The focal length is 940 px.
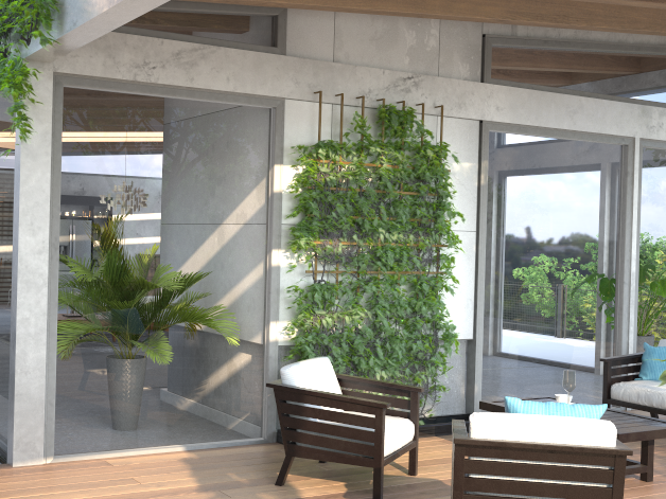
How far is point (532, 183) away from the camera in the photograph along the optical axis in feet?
28.6

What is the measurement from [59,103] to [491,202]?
396 cm

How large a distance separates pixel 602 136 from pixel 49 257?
17.9 feet

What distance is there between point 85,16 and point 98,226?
184 centimetres

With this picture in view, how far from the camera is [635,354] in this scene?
8.72 meters

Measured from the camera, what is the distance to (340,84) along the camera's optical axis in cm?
747

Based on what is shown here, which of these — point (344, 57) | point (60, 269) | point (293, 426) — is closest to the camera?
point (293, 426)

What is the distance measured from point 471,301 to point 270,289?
6.65 ft

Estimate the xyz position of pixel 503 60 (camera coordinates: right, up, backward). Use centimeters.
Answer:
(150, 167, -849)

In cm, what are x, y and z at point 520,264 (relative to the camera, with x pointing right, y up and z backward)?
(168, -13, -865)

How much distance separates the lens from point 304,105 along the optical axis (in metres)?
7.33

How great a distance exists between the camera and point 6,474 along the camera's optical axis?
19.4ft

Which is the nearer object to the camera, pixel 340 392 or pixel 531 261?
pixel 340 392

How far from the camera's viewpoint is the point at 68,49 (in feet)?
18.8

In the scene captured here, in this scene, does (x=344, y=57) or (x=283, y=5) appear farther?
(x=344, y=57)

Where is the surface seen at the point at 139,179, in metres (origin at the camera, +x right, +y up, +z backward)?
(-1.38, 0.50, -6.61)

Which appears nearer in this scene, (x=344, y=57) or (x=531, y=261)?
(x=344, y=57)

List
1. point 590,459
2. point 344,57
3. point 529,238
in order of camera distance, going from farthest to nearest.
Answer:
1. point 529,238
2. point 344,57
3. point 590,459

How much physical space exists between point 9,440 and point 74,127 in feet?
7.13

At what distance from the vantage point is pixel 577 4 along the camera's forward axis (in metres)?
8.19

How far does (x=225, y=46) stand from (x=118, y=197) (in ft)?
4.61

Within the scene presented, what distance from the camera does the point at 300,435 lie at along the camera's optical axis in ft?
19.3

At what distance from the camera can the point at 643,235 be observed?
9550 millimetres
